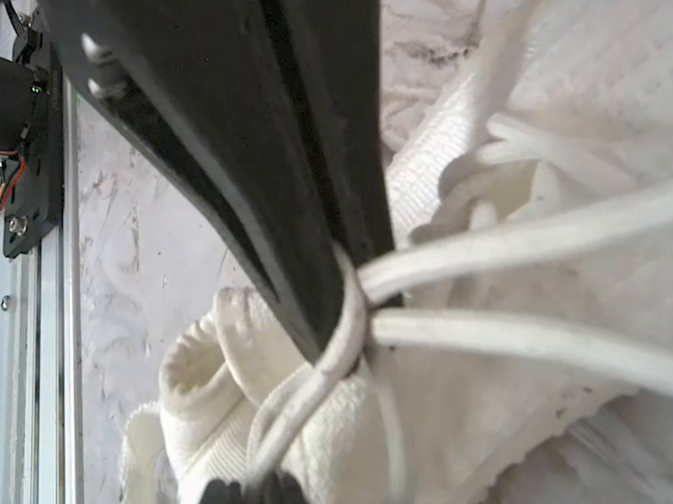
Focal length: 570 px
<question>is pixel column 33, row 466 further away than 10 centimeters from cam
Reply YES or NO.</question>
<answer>YES</answer>
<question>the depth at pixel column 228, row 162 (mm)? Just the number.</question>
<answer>73</answer>
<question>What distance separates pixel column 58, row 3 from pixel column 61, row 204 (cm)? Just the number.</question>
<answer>31.4</answer>
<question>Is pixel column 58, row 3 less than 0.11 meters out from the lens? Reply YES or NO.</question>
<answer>YES</answer>
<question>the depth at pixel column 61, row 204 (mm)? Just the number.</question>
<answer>351</answer>
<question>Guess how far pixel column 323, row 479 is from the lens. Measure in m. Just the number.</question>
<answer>0.110</answer>
